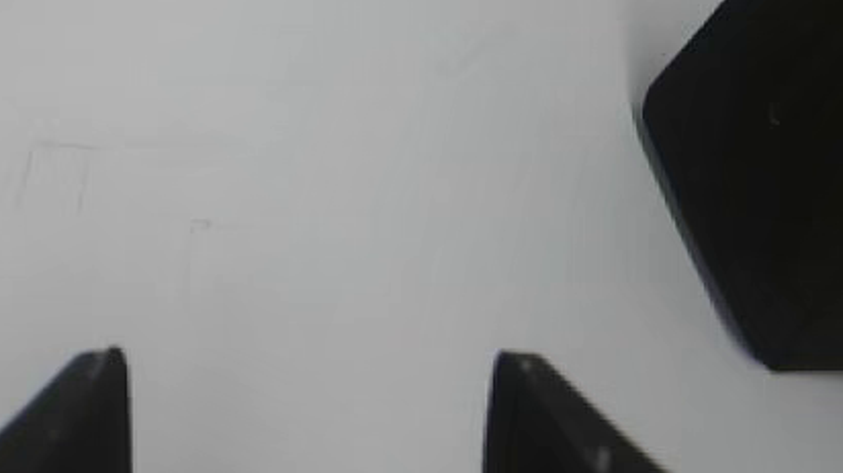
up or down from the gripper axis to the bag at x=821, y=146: down
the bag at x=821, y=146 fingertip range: 0.312 meters
